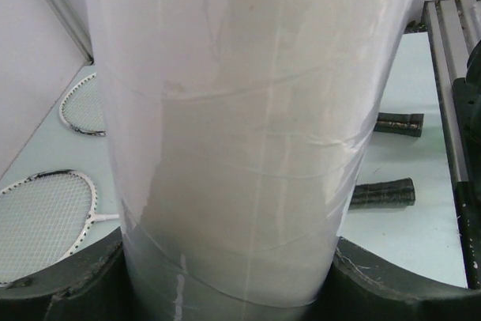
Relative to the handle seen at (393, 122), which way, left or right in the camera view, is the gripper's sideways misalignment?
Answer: left
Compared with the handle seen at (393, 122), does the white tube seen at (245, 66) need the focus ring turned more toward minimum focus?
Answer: yes
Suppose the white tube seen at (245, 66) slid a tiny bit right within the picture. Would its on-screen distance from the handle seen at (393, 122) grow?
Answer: no
